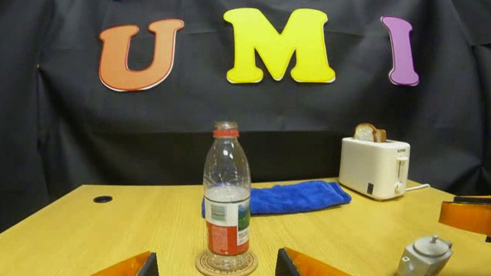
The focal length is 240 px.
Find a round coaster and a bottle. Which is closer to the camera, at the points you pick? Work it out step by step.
Round coaster: pixel (210, 271), depth ≈ 28.9 cm
Bottle: pixel (227, 166), depth ≈ 26.2 cm
Compare the depths: 26.2 < 28.9
Answer: bottle
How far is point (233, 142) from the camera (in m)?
0.27
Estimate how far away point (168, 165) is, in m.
0.72
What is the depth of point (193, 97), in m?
0.67
